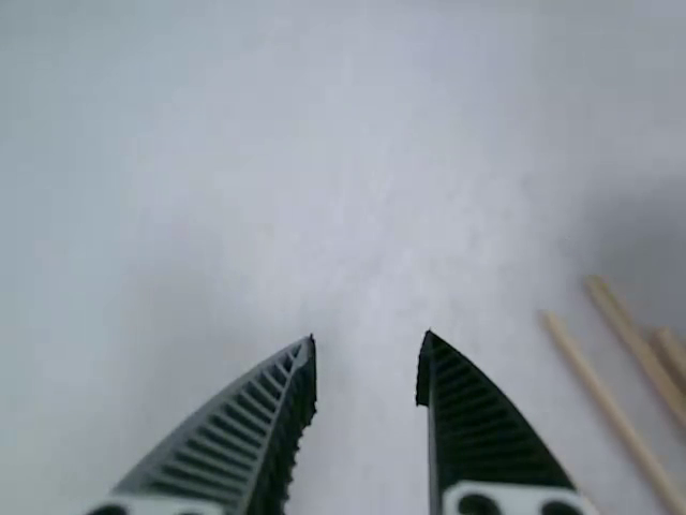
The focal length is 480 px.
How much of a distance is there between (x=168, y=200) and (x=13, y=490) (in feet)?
0.49

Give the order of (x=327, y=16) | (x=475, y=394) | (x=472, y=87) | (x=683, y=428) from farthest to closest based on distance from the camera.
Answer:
(x=327, y=16)
(x=472, y=87)
(x=683, y=428)
(x=475, y=394)

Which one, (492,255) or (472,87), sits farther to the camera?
(472,87)

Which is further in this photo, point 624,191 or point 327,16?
point 327,16

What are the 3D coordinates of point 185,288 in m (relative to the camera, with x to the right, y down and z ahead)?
(-0.076, 0.014, 0.232)

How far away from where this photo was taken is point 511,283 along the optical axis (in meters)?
0.20

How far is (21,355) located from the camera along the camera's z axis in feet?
0.76

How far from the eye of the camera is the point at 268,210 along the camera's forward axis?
0.803ft

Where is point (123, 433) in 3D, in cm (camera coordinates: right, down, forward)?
(-9.3, 7.4, 20.4)

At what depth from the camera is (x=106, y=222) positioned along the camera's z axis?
0.26m

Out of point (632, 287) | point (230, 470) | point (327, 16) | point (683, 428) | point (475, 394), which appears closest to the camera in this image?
point (230, 470)

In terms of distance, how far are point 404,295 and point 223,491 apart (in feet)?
0.46

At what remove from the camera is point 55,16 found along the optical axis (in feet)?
1.23

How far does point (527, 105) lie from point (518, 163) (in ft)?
0.12

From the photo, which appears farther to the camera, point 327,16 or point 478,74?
point 327,16

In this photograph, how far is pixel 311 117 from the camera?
0.886 feet

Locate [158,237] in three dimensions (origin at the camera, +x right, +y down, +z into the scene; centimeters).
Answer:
(-9.6, -1.1, 25.0)

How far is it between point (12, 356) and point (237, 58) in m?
0.21

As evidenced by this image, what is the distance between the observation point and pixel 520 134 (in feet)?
0.78

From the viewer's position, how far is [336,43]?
295 mm

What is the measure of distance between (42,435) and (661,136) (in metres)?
0.31

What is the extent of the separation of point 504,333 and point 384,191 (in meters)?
0.09

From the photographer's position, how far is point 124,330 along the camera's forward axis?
227 mm
